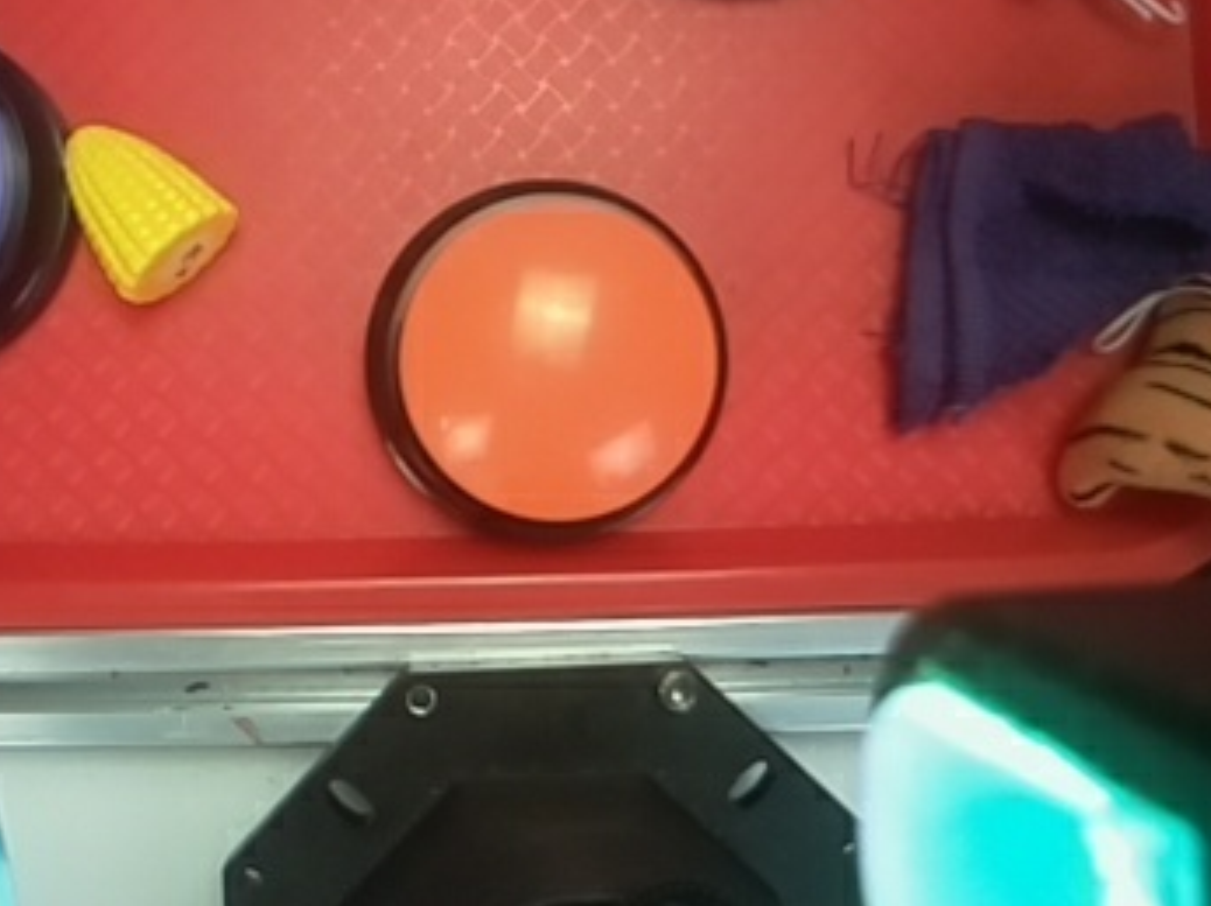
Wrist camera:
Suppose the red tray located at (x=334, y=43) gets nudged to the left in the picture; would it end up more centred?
No.
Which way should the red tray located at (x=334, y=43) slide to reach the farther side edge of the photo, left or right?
Right.
